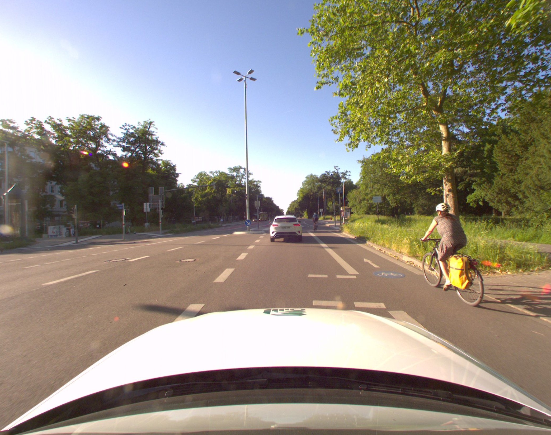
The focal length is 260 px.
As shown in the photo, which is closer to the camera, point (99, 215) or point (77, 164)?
point (99, 215)

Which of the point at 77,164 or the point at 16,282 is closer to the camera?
the point at 16,282

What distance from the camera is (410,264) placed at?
297 inches

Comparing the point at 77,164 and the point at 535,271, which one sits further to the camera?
the point at 77,164

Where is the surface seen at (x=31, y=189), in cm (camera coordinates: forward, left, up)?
(4235, 3947, 456)

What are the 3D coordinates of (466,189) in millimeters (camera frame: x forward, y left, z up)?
(55943, -42551, 6092)

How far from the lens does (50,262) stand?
9880mm

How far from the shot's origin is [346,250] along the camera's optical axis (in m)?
10.4

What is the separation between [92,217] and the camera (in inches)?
1395

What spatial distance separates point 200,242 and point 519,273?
1405cm

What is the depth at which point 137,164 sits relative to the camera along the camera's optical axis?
3872 centimetres

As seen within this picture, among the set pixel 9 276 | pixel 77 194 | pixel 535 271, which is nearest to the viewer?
pixel 535 271

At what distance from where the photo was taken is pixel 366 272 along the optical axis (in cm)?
665

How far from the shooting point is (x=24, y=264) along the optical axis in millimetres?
10009

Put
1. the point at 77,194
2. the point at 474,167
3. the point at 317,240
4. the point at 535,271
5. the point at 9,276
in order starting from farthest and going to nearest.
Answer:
the point at 474,167 > the point at 77,194 > the point at 317,240 > the point at 9,276 > the point at 535,271

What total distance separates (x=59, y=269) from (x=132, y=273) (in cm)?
314

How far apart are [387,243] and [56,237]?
117 feet

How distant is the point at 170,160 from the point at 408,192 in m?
63.7

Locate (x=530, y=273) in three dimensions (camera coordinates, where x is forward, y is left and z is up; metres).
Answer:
(5.81, -5.89, -1.28)

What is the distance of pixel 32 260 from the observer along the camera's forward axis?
11.2m

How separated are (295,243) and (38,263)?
10.4 meters

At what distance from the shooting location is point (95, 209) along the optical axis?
38.2 meters

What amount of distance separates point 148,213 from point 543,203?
48.0 meters
